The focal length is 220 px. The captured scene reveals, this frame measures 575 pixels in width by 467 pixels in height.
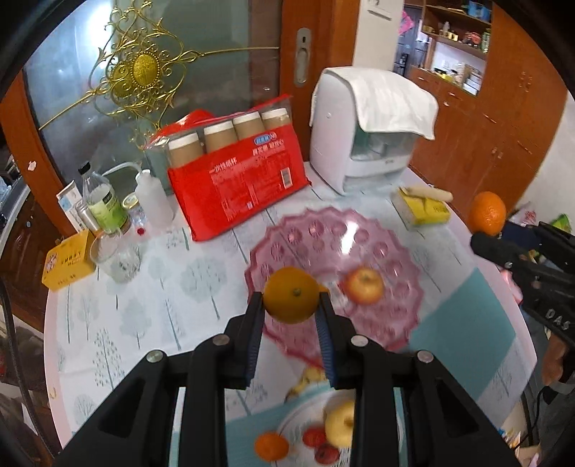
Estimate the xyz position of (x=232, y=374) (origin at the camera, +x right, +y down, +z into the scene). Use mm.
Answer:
(-19, 46, 66)

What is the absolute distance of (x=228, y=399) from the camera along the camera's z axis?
0.255 metres

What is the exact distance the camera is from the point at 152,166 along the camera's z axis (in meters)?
0.447

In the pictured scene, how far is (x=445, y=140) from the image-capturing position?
4.527 feet

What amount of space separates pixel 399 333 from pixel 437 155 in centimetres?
196.0

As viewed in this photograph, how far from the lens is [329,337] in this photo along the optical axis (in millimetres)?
84

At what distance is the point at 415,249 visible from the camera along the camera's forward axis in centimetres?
43.0

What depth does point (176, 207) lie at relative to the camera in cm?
48.1

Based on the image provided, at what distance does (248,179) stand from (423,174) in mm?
2017

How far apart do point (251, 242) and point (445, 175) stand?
1948mm

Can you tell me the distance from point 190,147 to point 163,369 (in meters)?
0.347

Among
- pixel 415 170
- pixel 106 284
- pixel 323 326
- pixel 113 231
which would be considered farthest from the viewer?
pixel 415 170

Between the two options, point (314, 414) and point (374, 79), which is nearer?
point (314, 414)

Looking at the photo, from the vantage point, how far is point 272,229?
359 millimetres

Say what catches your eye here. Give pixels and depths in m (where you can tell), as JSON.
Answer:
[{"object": "teal mat", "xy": [467, 323], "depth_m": 0.320}, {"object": "yellow box", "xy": [68, 264]}, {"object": "yellow pear", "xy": [340, 428], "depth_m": 0.195}, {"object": "pink glass bowl", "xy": [309, 230]}, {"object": "yellow tissue pack", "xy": [424, 212], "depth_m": 0.432}, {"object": "cloth", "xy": [370, 129], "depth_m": 0.333}]

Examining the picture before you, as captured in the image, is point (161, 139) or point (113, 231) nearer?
point (161, 139)

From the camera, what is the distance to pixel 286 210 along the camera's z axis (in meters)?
0.480

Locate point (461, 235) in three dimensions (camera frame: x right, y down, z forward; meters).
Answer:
(0.477, -0.022, 0.463)
